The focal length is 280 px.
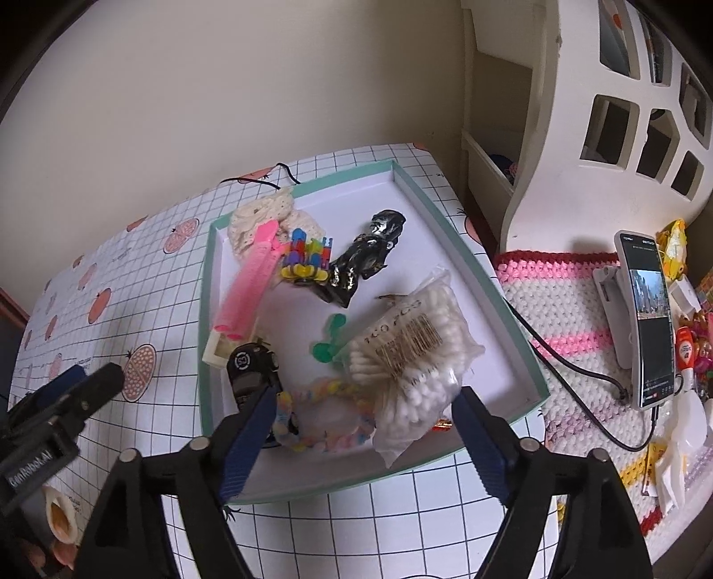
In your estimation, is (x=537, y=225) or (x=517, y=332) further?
(x=537, y=225)

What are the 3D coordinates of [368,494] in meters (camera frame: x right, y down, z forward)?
(0.005, 0.119, 0.151)

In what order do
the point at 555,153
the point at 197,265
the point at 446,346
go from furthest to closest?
the point at 197,265, the point at 555,153, the point at 446,346

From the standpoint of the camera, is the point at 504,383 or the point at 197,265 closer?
the point at 504,383

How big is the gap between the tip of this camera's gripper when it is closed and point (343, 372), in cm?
6.5

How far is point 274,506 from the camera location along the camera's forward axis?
150 millimetres

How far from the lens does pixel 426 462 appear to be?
0.436 feet

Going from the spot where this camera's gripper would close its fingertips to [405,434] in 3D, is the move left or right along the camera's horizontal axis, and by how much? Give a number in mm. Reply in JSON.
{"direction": "right", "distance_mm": 19}

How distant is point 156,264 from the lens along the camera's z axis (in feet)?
1.011

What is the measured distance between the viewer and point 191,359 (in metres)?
0.220

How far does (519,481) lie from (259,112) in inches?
19.97

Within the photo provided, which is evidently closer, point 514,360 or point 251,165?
point 514,360

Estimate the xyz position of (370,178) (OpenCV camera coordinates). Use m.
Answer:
(0.011, -0.158, 0.296)

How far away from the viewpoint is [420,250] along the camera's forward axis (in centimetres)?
24.2

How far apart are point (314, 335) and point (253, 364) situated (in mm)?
60

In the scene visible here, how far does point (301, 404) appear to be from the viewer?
0.607 ft

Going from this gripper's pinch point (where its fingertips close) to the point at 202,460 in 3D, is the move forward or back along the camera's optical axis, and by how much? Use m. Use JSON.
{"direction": "back", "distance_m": 0.068}

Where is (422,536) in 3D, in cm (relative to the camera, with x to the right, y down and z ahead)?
(3.9, 14.5, 13.0)

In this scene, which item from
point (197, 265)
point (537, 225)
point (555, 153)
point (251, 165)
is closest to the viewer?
point (555, 153)

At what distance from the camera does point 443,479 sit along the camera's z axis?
0.150 meters

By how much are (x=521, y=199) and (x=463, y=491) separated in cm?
22.0

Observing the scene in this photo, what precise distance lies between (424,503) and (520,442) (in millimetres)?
112

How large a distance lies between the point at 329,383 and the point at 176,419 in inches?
5.91

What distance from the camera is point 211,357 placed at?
182 millimetres

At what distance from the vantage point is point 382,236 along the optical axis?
0.222m

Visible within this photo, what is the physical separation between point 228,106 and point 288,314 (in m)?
0.376

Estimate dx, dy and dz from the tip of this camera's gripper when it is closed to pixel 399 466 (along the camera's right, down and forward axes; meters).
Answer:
(0.023, 0.061, 0.024)
